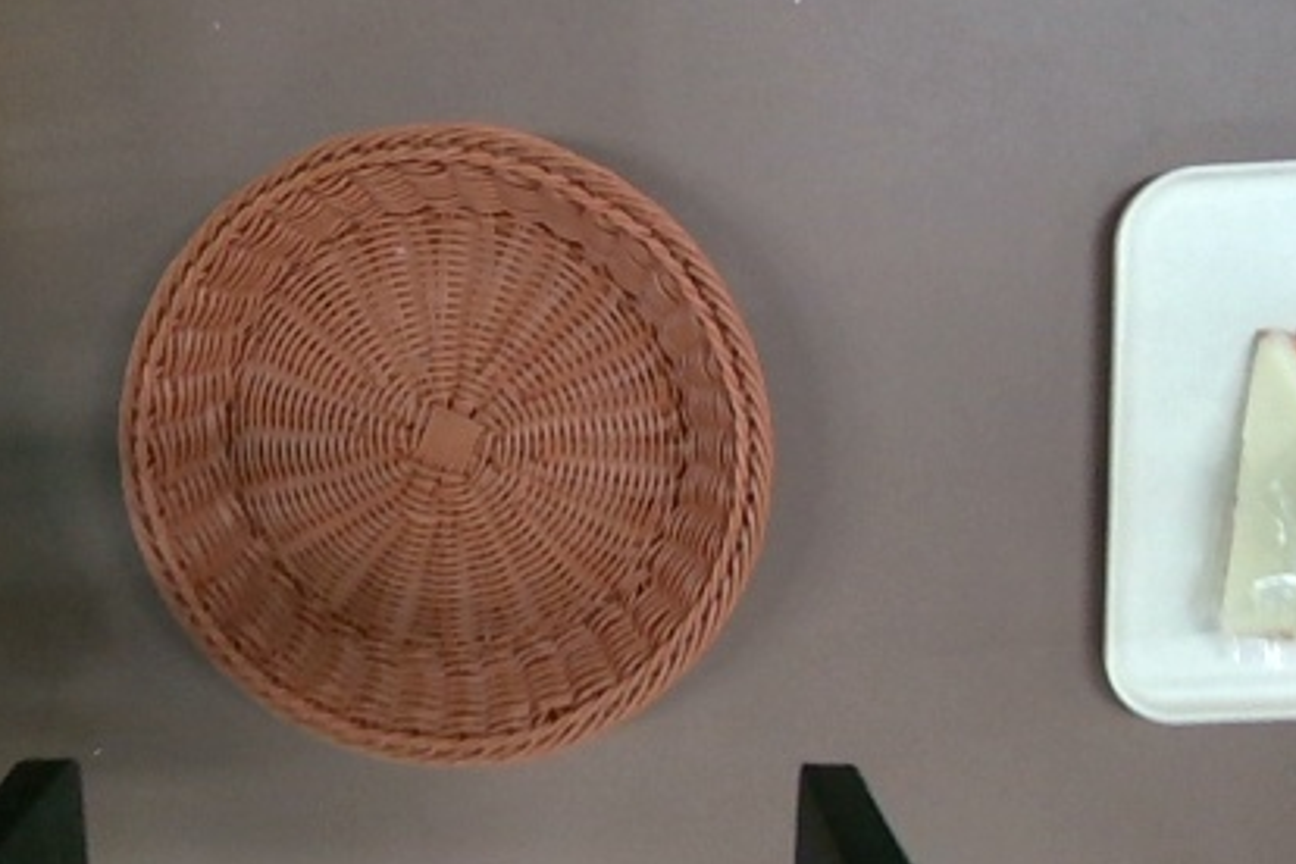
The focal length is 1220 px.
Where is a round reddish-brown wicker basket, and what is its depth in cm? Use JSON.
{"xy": [446, 405], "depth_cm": 57.6}
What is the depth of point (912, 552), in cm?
58.9
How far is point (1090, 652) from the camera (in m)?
0.59
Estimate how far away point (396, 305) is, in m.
0.57
